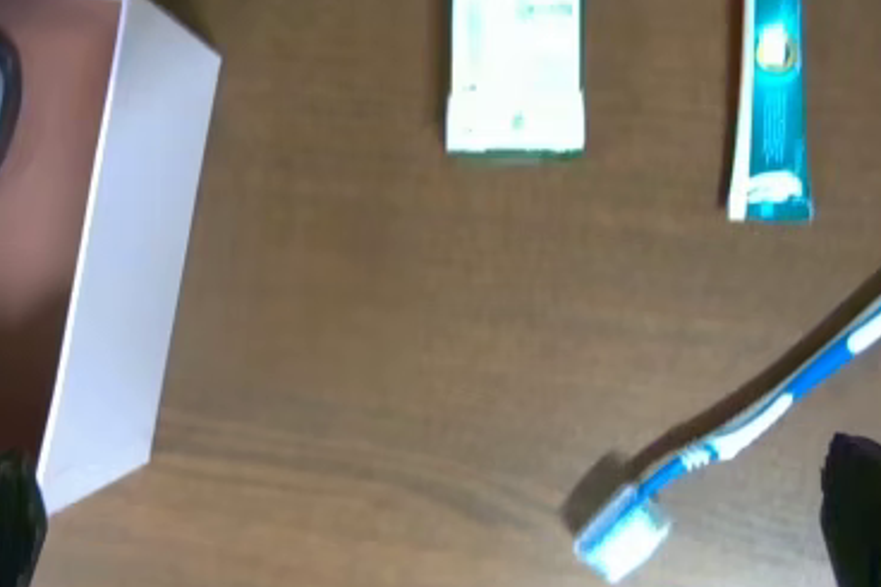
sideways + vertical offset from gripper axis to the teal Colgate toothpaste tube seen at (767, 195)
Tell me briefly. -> Move 14.8 centimetres right and 6.1 centimetres down.
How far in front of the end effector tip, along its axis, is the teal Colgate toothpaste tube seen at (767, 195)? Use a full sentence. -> The approach-axis offset between the TCP and the teal Colgate toothpaste tube is 22.6 centimetres.
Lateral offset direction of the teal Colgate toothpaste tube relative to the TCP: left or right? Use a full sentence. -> Relative to the end effector, the teal Colgate toothpaste tube falls on the right.
